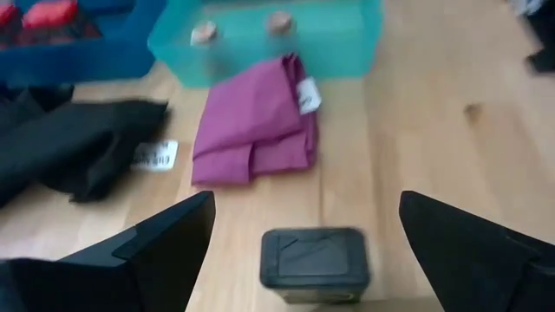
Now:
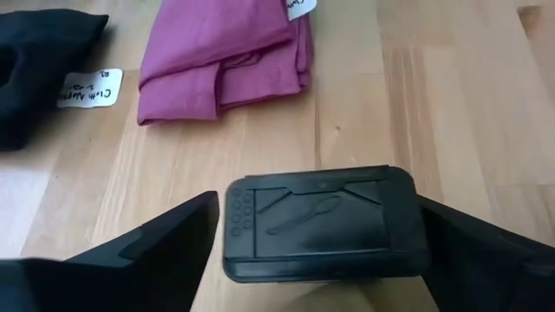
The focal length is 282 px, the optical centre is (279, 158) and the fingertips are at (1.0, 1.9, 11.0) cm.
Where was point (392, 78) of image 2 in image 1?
[375, 157]
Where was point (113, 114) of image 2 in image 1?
[171, 175]
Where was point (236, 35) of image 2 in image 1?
[265, 127]
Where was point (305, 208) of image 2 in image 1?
[305, 249]
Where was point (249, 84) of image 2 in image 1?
[272, 159]
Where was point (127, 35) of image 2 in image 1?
[181, 115]
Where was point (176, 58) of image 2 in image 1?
[222, 140]
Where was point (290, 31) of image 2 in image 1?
[301, 124]
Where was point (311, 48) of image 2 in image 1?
[317, 134]
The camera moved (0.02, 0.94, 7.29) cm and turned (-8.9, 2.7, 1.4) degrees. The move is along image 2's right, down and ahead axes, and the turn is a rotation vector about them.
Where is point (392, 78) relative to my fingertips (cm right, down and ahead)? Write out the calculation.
In image 1: (375, 157)
Lens distortion: small
With the camera's turn undone = (375, 157) rotated by (8.9, -2.7, -1.4) degrees = (361, 111)
Shift in y = 111 - 78 = 33 px
Pixels from centre = 111 - 158 = -47 px
Depth = (focal length * move down - pixels from centre * move ahead) / shift = (282 * 0.94 - (-47) * 7.29) / 33 = (265.08 - (-342.63)) / 33 = 607.71 / 33 = 18.4 cm
Right of the camera = (x - centre x) * depth / focal length = (392 - 279) * 18.4 / 282 = 7.4 cm
Down from the camera = (y - centre y) * depth / focal length = (78 - 158) * 18.4 / 282 = -5.2 cm
From the fingertips = (right, down, depth) - fingertips = (7.4, -5.2, 18.4) - (1.0, 1.9, 11.0) = (6.4, -7.1, 7.4) cm
Between the fingers? no
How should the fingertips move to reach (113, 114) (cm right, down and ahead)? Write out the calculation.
In image 1: (171, 175)
Lens distortion: small
With the camera's turn undone = (171, 175) rotated by (8.9, -2.7, -1.4) degrees = (155, 134)
Shift in x = 155 - 113 = 42 px
Pixels from centre = 155 - 279 = -124 px
Depth = (focal length * move right - pixels from centre * move ahead) / shift = (282 * 0.02 - (-124) * 7.29) / 42 = (5.64 - (-903.96)) / 42 = 909.6 / 42 = 21.7 cm
Right of the camera ≈ -13.0 cm
Down from the camera ≈ -3.4 cm
From the fingertips = (right, down, depth) - fingertips = (-13.0, -3.4, 21.7) - (1.0, 1.9, 11.0) = (-14.0, -5.3, 10.7) cm
Between the fingers? no
